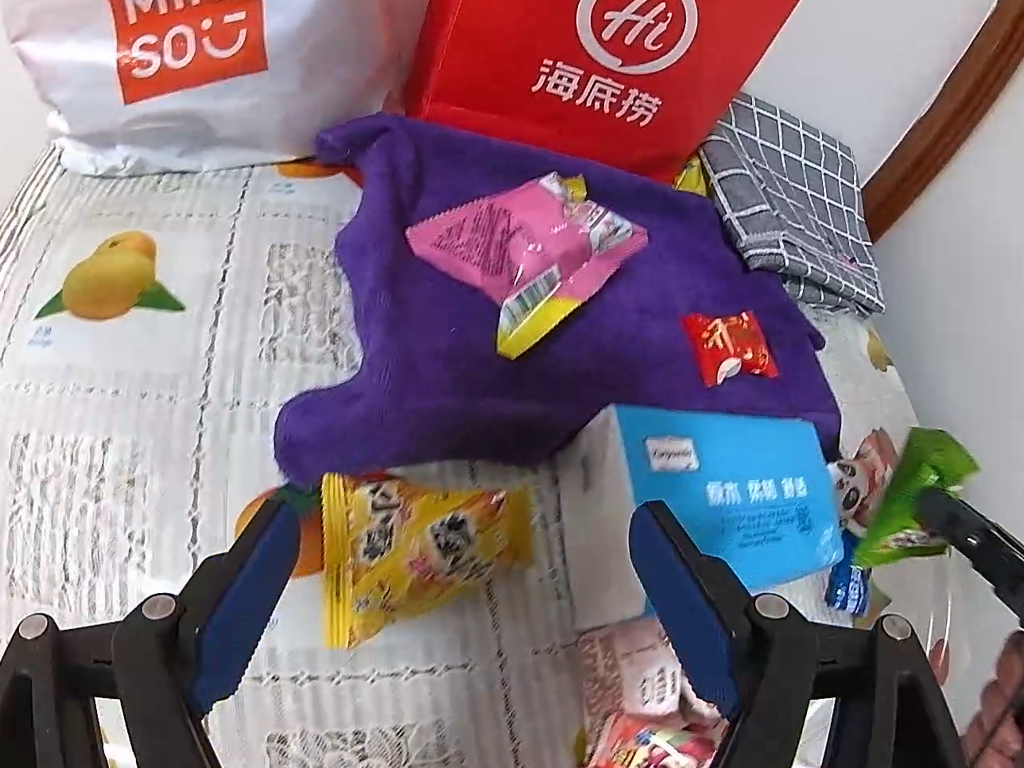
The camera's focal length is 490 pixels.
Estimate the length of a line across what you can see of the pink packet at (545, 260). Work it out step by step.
Actual span ≈ 7.2 cm
Endpoints: (491, 196), (582, 304)
Span in the image = √((582 − 491)² + (304 − 196)²) = 141 px
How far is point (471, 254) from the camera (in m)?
0.25
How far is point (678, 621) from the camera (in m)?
0.08
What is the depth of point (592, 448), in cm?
20.2
